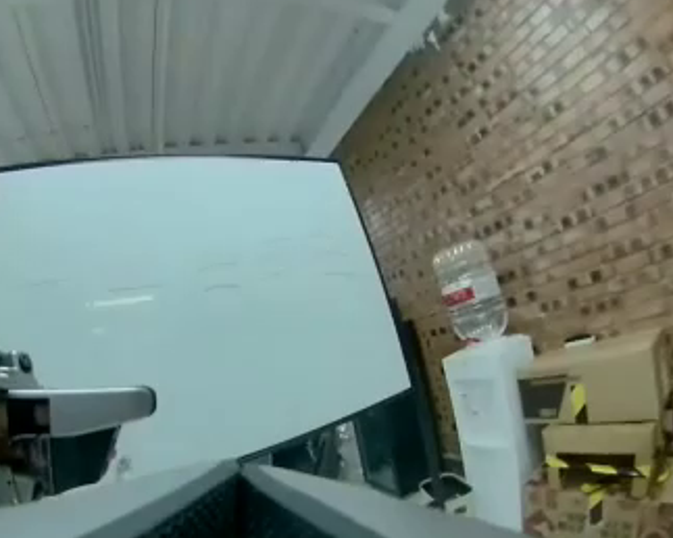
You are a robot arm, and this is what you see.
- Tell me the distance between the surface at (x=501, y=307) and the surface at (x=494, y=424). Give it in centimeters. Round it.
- approx. 49 centimeters
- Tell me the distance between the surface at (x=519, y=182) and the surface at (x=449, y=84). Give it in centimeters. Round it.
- approx. 61 centimeters
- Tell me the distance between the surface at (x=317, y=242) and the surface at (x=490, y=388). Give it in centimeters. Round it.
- approx. 92 centimeters
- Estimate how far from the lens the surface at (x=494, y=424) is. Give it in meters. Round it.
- approx. 1.20 meters
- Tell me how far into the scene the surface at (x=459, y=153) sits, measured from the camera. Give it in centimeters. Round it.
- approx. 159 centimeters
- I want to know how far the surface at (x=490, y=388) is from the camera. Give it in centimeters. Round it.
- approx. 123 centimeters
